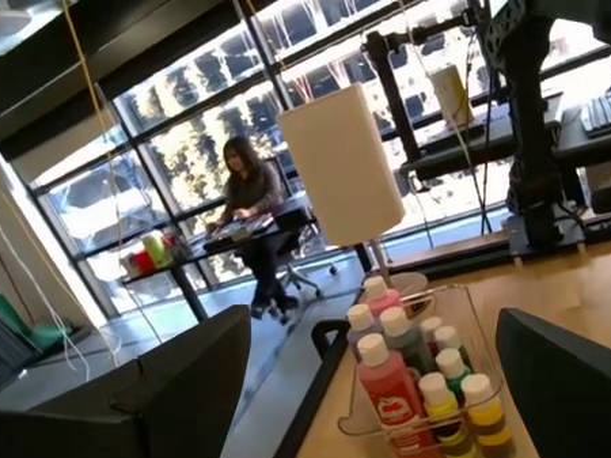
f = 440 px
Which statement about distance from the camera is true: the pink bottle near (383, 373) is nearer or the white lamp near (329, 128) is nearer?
The pink bottle is nearer
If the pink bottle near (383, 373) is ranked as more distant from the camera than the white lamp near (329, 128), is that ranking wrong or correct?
Wrong
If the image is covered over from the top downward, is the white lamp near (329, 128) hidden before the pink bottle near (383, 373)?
Yes
